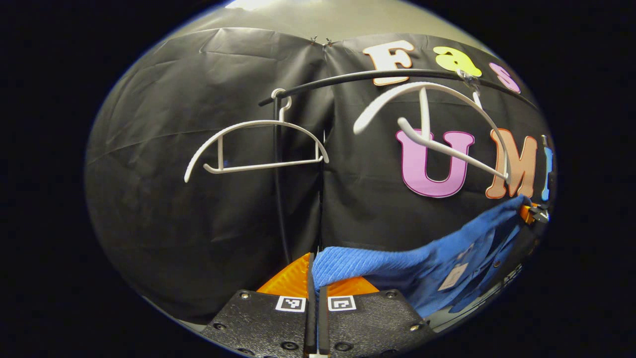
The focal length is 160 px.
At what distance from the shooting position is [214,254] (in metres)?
0.375

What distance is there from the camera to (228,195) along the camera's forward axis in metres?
0.409

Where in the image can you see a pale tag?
(452, 276)

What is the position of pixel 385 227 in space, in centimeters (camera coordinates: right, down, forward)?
(29.9, 23.7, 63.0)

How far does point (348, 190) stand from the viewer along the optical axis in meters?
0.736

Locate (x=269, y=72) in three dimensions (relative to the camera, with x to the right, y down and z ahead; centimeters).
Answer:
(-19.5, -49.2, 47.7)

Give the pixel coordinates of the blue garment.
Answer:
[397,271]

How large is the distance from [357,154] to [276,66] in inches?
22.98

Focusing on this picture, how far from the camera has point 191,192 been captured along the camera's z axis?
0.322 meters

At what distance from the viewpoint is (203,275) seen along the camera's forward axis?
33.1 centimetres

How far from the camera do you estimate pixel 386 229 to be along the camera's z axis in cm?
62.6

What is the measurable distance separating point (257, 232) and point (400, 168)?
613 millimetres

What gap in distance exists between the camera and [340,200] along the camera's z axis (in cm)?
76.2

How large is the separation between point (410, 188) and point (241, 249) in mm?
683

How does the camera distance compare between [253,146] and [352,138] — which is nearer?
[253,146]

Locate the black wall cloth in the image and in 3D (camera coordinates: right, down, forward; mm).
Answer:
(198,209), at (-325, 90, 341)

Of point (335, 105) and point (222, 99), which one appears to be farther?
point (335, 105)

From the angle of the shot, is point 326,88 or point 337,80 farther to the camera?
point 326,88

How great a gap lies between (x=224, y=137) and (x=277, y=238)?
44.1cm

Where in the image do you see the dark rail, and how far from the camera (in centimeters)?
[348, 79], 21.6 centimeters

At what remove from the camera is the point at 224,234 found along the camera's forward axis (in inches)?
15.89
